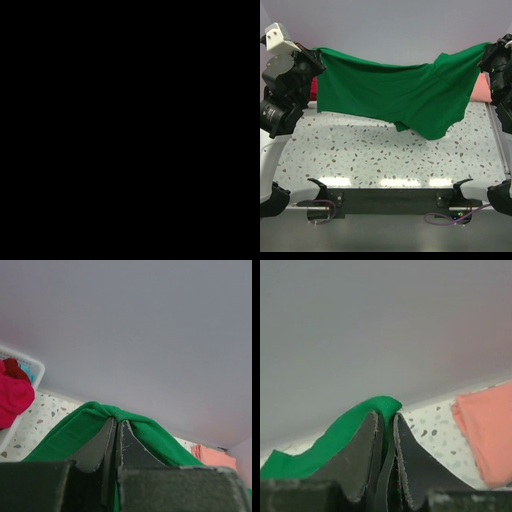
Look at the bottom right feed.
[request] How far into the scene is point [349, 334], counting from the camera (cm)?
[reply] 69.3
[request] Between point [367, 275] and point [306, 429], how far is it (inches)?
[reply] 16.9
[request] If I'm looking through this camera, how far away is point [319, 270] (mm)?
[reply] 590
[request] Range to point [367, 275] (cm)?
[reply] 61.1
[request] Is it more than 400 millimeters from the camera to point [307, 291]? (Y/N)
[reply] Y
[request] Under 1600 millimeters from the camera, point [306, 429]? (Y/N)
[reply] Y
